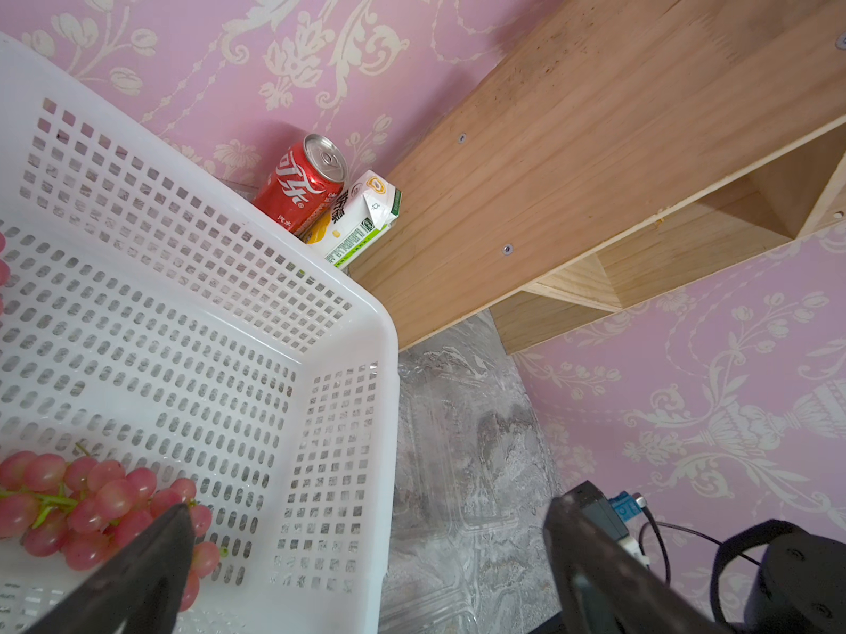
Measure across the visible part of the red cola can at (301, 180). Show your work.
Real size ≈ 6.1 cm
Edges: (279, 162), (329, 203)
Size in pixels = √((329 - 279)² + (203 - 162)²) = 65 px
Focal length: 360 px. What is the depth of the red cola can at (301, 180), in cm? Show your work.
Distance from the camera = focal length · real size / size in pixels = 360 · 6.1 / 65 = 33.8 cm
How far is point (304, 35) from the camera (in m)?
0.32
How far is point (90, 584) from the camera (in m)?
0.07
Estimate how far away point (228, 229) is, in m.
0.28
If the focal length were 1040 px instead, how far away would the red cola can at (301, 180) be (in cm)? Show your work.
Distance from the camera = focal length · real size / size in pixels = 1040 · 6.1 / 65 = 97.6 cm
